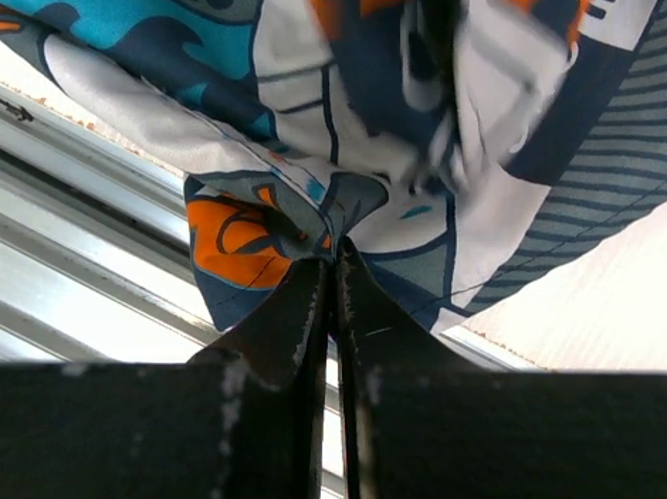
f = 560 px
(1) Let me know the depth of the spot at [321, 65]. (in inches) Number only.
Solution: 6.2
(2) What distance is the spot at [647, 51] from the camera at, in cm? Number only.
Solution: 16.6
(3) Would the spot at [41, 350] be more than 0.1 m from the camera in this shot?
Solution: Yes
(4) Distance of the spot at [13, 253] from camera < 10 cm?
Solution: No
